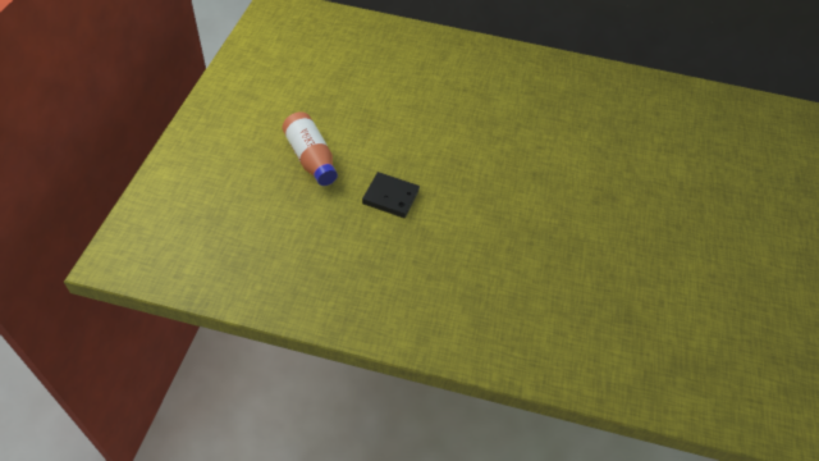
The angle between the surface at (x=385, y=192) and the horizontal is 0 deg.
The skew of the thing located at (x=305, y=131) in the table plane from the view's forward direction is 32 deg.
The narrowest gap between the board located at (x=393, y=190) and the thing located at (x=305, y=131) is 1.8 inches.
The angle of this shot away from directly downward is 37 deg.
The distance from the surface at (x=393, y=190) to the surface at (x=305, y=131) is 6.0 inches.
